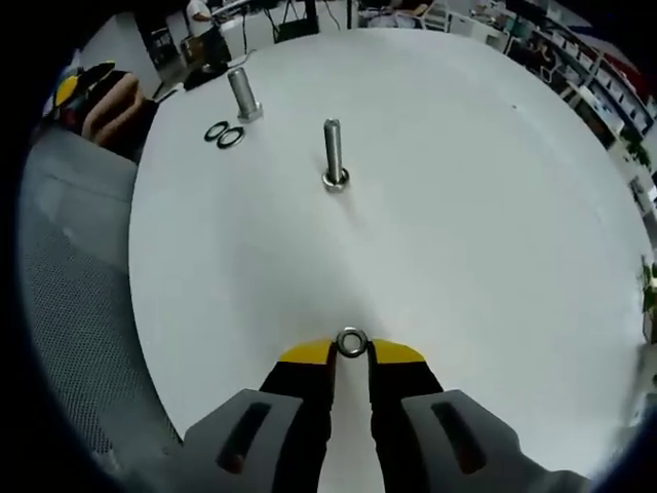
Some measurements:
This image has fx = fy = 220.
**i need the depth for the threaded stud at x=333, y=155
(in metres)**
About 0.131 metres

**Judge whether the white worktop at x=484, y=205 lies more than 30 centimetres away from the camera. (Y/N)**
N

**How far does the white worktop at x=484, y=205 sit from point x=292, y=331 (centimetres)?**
About 18.0 centimetres

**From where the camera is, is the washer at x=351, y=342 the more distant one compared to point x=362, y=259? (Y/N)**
N

